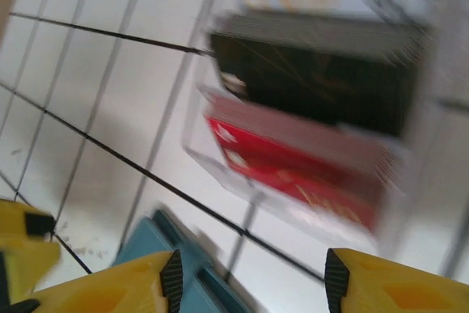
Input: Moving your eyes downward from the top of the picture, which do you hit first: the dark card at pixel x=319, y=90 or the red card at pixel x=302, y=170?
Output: the dark card
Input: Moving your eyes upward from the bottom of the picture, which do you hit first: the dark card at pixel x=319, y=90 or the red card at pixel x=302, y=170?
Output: the red card
